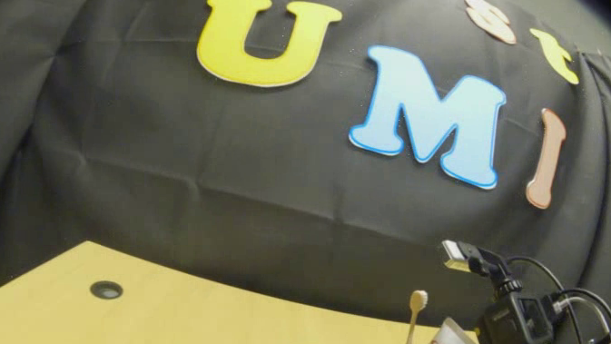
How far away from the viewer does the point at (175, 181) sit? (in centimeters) It's about 60.5 cm away.
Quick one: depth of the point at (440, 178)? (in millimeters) 639 mm.
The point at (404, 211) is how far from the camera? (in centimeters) Roughly 64.6 cm from the viewpoint.
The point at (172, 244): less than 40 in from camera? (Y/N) Y
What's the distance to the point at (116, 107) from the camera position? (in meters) That's 0.596 m.
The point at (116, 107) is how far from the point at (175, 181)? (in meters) About 0.273 m apart.
